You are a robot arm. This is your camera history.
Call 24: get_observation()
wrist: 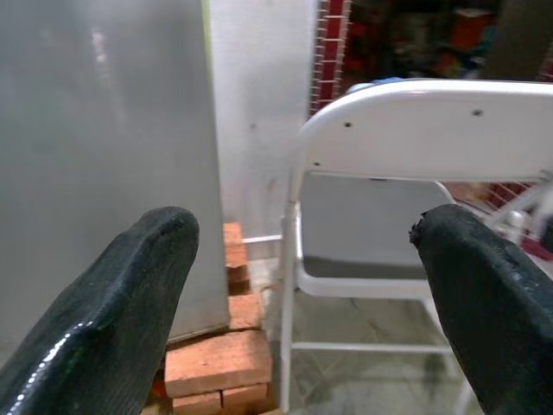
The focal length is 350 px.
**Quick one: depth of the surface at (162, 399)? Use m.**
0.808 metres

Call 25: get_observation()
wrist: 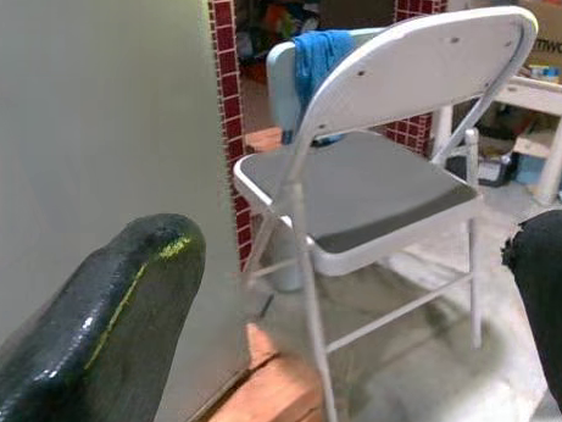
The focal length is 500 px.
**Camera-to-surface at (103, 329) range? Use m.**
0.064 metres

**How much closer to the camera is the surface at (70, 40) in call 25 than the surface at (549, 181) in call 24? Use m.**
0.135 metres

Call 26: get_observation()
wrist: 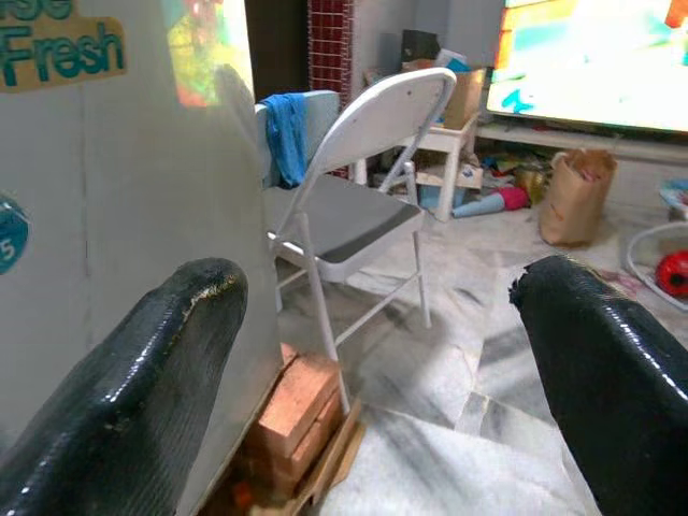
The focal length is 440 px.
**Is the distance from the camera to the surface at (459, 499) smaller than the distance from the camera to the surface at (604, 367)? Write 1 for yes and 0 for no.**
0

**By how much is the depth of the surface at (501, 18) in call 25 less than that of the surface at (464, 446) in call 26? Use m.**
0.299 metres

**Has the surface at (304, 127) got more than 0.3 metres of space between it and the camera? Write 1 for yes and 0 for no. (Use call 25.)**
1

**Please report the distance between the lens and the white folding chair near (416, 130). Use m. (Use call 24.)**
0.443 metres

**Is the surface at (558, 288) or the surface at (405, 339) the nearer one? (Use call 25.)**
the surface at (558, 288)

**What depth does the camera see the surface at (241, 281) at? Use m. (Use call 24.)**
0.914 metres

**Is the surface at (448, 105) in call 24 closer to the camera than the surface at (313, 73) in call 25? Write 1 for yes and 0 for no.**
1

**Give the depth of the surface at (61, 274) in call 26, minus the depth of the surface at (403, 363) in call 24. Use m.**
-0.557 metres

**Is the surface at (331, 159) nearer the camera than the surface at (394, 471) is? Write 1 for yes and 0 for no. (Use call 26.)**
1

